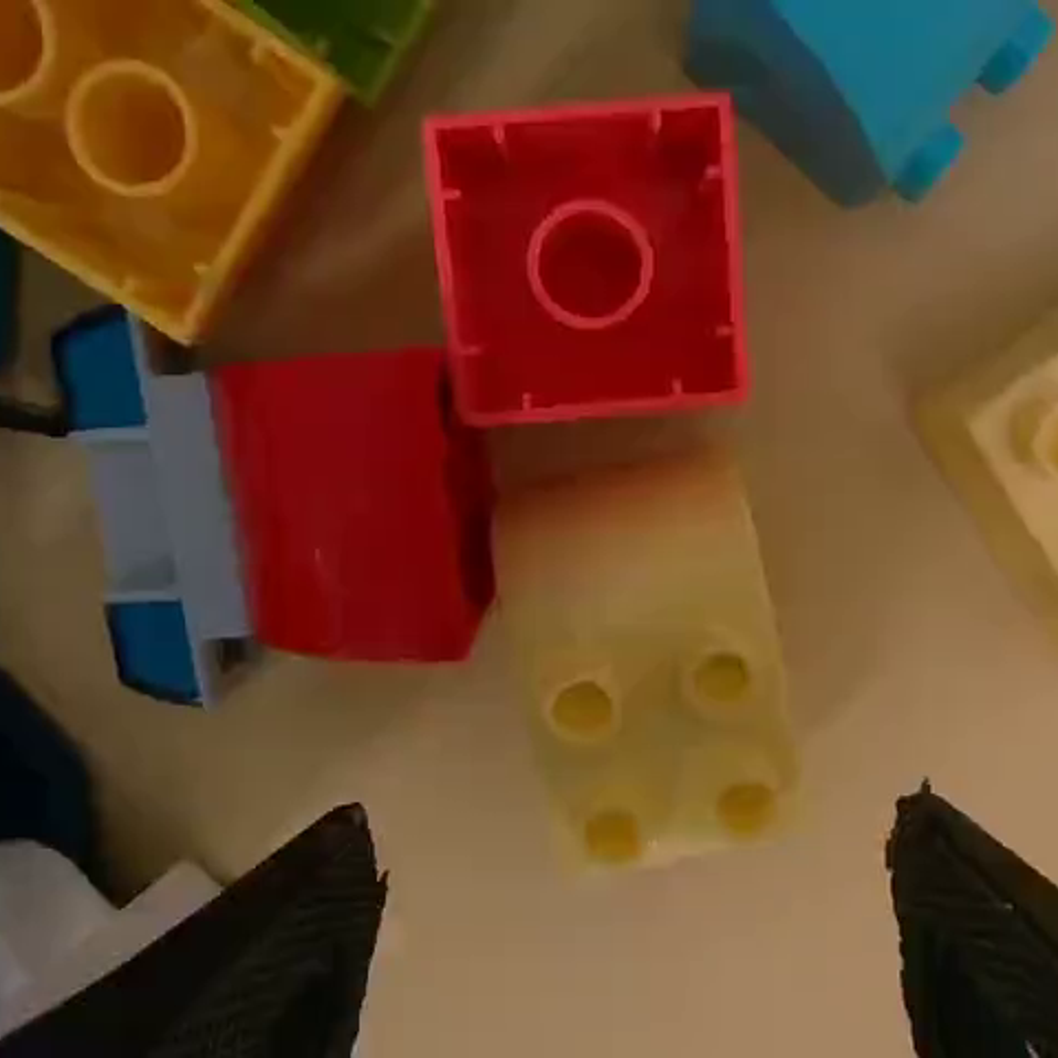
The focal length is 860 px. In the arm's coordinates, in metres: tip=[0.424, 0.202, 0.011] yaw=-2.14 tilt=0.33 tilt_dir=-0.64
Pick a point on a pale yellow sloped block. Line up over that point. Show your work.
Pale yellow sloped block: at (649, 664)
Spot straight below the gripper: (636, 812)
Offset right in the picture ≈ 0.001 m
Offset up in the picture ≈ 0.019 m
Picture right, in the arm's axes = (cos(yaw), sin(yaw)) = (cos(-2.14), sin(-2.14)) = (-0.539, -0.842)
Picture up, in the arm's axes = (-sin(yaw), cos(yaw)) = (0.842, -0.539)
Move = offset right × picture right + offset up × picture up = 0.001 × (-0.539, -0.842) + 0.019 × (0.842, -0.539) = (0.015, -0.011) m
New position = tip + move = (0.424, 0.202) + (0.015, -0.011) = (0.439, 0.191) m
Length of the move = √(0.015² + (-0.011)²) = 0.019 m
Lined up already (within 0.02 m)? 0.019 < 0.02, so yes
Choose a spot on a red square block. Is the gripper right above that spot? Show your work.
Red square block: at (589, 263)
Spot straight below the gripper: (636, 812)
Offset right in the picture ≈ -0.005 m
Offset up in the picture ≈ 0.064 m
Picture right, in the arm's axes = (cos(yaw), sin(yaw)) = (cos(-2.14), sin(-2.14)) = (-0.539, -0.842)
Picture up, in the arm's axes = (-sin(yaw), cos(yaw)) = (0.842, -0.539)
Move = offset right × picture right + offset up × picture up = -0.005 × (-0.539, -0.842) + 0.064 × (0.842, -0.539) = (0.057, -0.030) m
New position = tip + move = (0.424, 0.202) + (0.057, -0.030) = (0.481, 0.172) m
Length of the move = √(0.057² + (-0.030)²) = 0.064 m
Lined up (within 0.02 m)? 0.064 ≥ 0.02, so no
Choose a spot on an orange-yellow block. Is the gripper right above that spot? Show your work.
Orange-yellow block: at (133, 133)
Spot straight below the gripper: (636, 812)
Offset right in the picture ≈ -0.054 m
Offset up in the picture ≈ 0.077 m
Picture right, in the arm's axes = (cos(yaw), sin(yaw)) = (cos(-2.14), sin(-2.14)) = (-0.539, -0.842)
Picture up, in the arm's axes = (-sin(yaw), cos(yaw)) = (0.842, -0.539)
Move = offset right × picture right + offset up × picture up = -0.054 × (-0.539, -0.842) + 0.077 × (0.842, -0.539) = (0.094, 0.004) m
New position = tip + move = (0.424, 0.202) + (0.094, 0.004) = (0.518, 0.206) m
Length of the move = √(0.094² + 0.004²) = 0.094 m
Lined up (within 0.02 m)? 0.094 ≥ 0.02, so no
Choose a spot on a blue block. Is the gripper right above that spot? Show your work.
Blue block: at (858, 76)
Spot straight below the gripper: (636, 812)
Offset right in the picture ≈ 0.023 m
Offset up in the picture ≈ 0.081 m
Picture right, in the arm's axes = (cos(yaw), sin(yaw)) = (cos(-2.14), sin(-2.14)) = (-0.539, -0.842)
Picture up, in the arm's axes = (-sin(yaw), cos(yaw)) = (0.842, -0.539)
Move = offset right × picture right + offset up × picture up = 0.023 × (-0.539, -0.842) + 0.081 × (0.842, -0.539) = (0.056, -0.063) m
New position = tip + move = (0.424, 0.202) + (0.056, -0.063) = (0.480, 0.139) m
Length of the move = √(0.056² + (-0.063)²) = 0.084 m
Lined up (within 0.02 m)? 0.084 ≥ 0.02, so no
